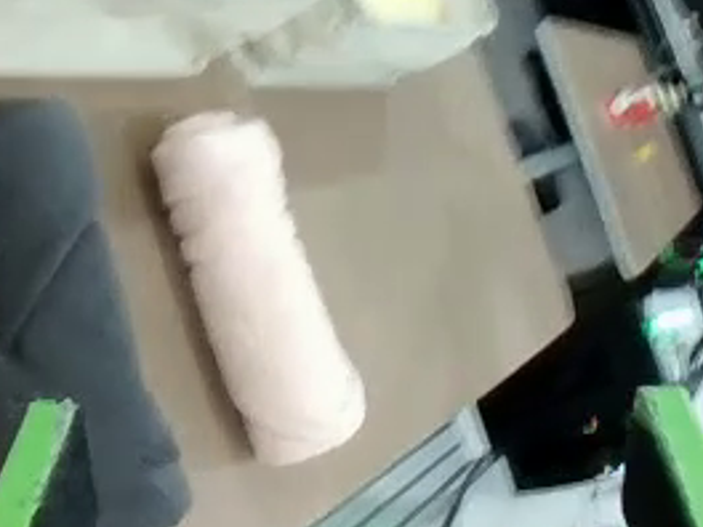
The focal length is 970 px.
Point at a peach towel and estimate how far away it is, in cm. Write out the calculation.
Location: (291, 381)
Endpoints: (198, 114), (318, 453)
Apparent size = √((318 - 198)² + (453 - 114)²) = 360 px
Actual size ≈ 21.3 cm
Depth = focal length · actual size / apparent size = 970 · 21.3 / 360 = 57.4 cm
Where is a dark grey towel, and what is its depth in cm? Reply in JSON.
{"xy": [14, 163], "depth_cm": 41.5}
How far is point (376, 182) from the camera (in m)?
0.85
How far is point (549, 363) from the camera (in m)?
2.06
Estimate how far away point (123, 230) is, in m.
0.56
